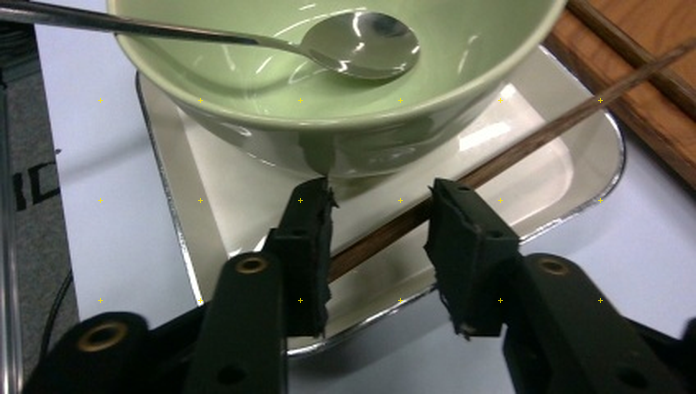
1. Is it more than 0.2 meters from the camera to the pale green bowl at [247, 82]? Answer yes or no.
no
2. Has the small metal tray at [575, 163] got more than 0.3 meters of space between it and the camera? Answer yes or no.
no
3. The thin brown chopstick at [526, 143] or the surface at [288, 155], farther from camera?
the thin brown chopstick at [526, 143]
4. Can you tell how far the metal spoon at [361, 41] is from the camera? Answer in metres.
0.136 meters
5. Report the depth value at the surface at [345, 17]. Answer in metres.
0.138 meters
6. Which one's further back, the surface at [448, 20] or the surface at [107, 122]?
the surface at [107, 122]
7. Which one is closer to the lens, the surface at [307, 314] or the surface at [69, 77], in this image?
the surface at [307, 314]
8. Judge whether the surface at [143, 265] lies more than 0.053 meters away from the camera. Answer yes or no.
yes
